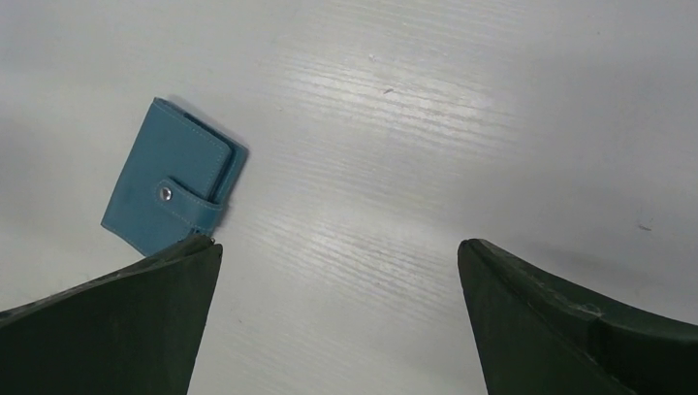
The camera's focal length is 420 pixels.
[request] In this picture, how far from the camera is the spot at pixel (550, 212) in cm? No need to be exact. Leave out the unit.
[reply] 23
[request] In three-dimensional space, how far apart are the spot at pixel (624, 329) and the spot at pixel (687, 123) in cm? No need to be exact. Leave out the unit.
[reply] 20
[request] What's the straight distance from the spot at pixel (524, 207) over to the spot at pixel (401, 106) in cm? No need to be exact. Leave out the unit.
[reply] 9
